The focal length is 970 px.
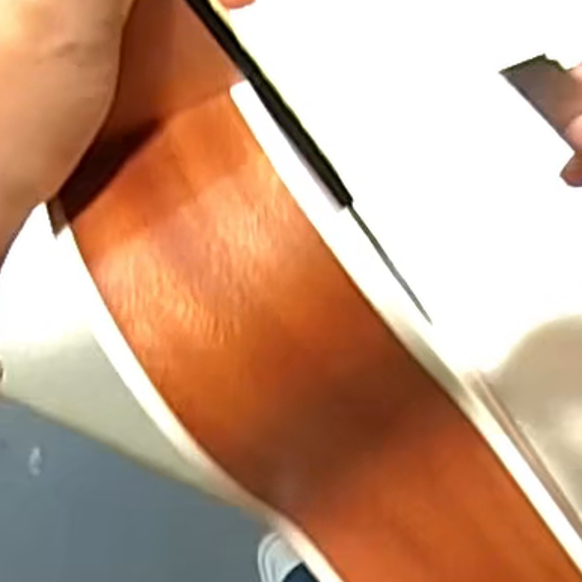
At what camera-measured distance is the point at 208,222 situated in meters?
0.232

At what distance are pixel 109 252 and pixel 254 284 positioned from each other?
0.118 ft

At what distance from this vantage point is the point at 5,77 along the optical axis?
21.7cm

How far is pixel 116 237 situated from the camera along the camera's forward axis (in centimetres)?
24.0

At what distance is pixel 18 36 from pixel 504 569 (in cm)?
19.7

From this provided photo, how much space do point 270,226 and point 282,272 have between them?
0.42 inches

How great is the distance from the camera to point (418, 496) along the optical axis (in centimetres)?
28.5

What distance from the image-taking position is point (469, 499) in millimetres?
285

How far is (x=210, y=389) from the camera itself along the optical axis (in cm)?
23.4

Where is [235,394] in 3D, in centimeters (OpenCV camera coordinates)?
(-1.2, 2.5, 23.7)

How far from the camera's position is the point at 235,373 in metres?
0.234

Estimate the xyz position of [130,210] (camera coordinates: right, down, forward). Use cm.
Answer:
(-3.7, -1.9, 24.2)

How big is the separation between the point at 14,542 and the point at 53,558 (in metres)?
0.050

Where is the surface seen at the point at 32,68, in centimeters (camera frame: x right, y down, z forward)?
(-5.2, -4.6, 21.6)

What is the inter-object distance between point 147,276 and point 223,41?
0.196 feet

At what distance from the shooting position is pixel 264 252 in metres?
0.228

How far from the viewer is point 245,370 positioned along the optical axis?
23.4cm
